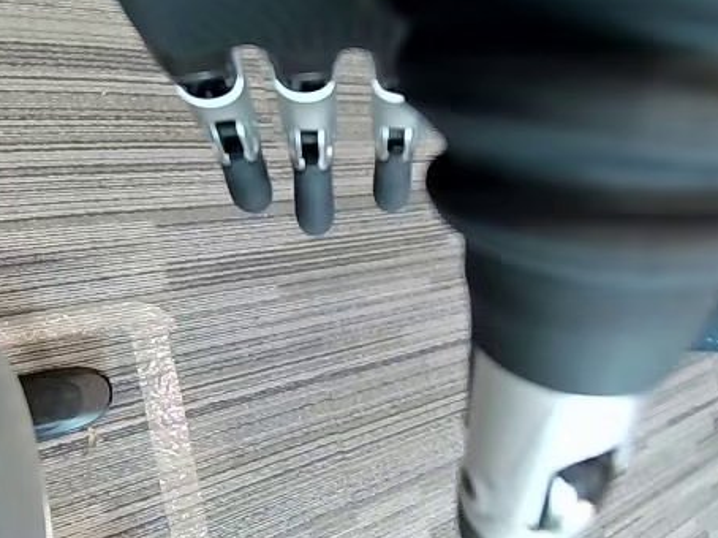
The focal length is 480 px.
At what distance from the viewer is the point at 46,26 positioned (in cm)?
56.4

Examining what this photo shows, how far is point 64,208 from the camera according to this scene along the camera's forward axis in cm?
54.2

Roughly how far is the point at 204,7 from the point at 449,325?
2.376ft

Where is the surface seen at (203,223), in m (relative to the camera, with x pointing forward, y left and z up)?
(0.610, 0.194, 0.056)

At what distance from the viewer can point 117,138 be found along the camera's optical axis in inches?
22.82

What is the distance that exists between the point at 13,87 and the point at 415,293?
1.828 ft

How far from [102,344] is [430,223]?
498 mm

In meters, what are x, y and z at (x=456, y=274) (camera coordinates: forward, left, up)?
(0.783, -0.163, -0.009)

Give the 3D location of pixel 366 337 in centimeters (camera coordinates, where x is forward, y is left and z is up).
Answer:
(68.8, -1.3, -10.0)

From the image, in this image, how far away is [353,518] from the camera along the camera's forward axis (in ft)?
2.08

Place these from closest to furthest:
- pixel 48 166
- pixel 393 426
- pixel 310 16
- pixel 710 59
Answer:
pixel 710 59
pixel 310 16
pixel 48 166
pixel 393 426

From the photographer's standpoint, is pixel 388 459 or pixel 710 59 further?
pixel 388 459

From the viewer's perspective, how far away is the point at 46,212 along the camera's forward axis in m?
0.53

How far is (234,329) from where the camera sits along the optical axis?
23.83 inches

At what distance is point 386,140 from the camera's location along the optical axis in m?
0.14

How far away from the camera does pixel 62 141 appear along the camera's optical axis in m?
0.55

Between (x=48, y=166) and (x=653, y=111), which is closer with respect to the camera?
(x=653, y=111)

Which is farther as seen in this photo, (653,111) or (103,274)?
(103,274)

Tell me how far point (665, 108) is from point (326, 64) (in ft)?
0.21

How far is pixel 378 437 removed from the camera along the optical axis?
671mm

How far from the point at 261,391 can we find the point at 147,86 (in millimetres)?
402

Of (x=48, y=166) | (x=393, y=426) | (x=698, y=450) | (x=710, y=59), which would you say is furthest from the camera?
(x=698, y=450)

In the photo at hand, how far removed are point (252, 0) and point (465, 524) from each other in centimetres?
8.1
